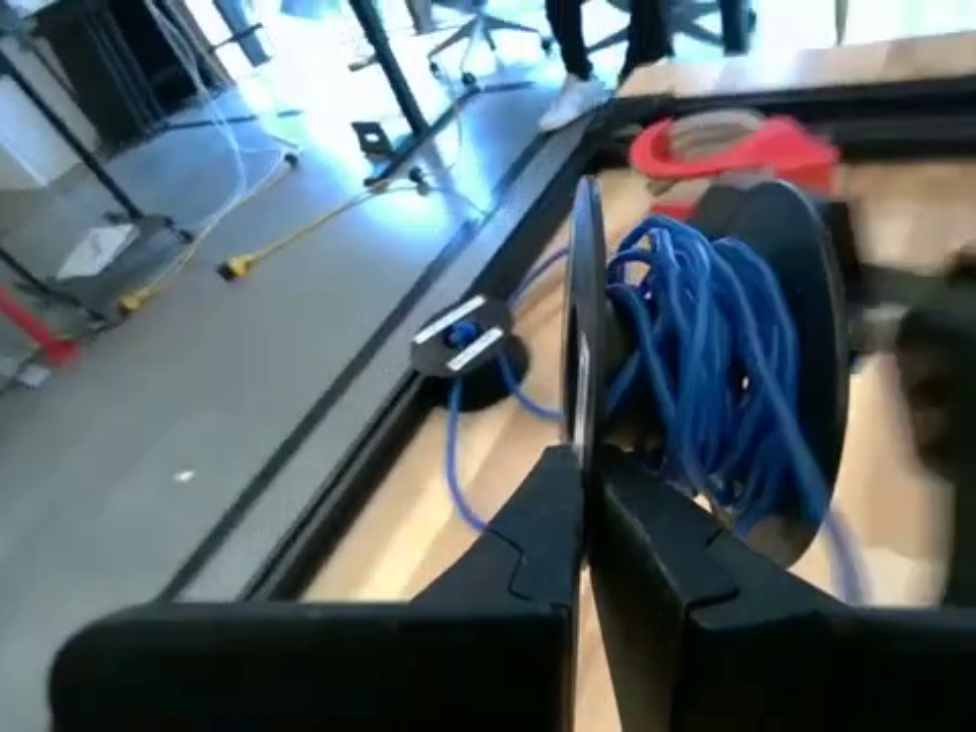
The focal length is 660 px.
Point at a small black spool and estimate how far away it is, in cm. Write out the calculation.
Location: (444, 358)
Endpoints: (447, 307), (489, 404)
Span in the image = √((489 − 447)² + (404 − 307)²) = 106 px
Actual span ≈ 6.8 cm
Distance = focal length × actual span ÷ span in the image = 660 × 6.8 ÷ 106 = 42.3 cm
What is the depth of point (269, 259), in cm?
278.1
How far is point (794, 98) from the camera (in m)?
0.486
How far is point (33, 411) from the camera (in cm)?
249.0
